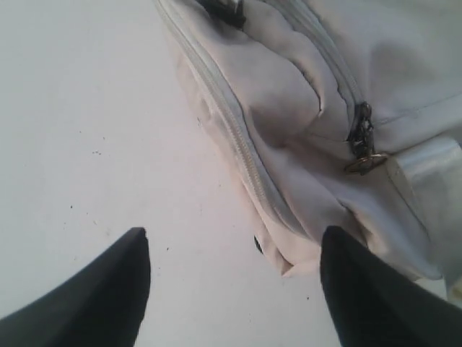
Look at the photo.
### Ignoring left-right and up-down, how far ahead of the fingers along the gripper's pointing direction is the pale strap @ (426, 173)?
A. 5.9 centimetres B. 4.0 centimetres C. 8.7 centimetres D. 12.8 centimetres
C.

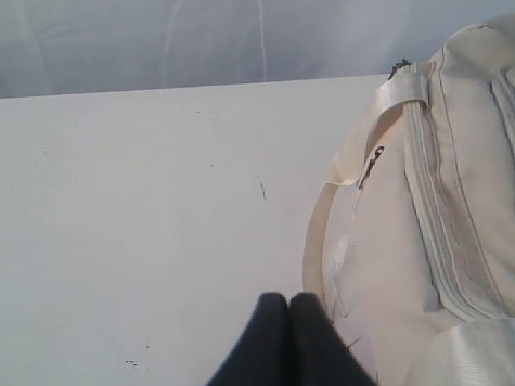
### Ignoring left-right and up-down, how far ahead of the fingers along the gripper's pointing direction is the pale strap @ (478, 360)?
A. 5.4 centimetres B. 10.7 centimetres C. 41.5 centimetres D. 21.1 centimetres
B.

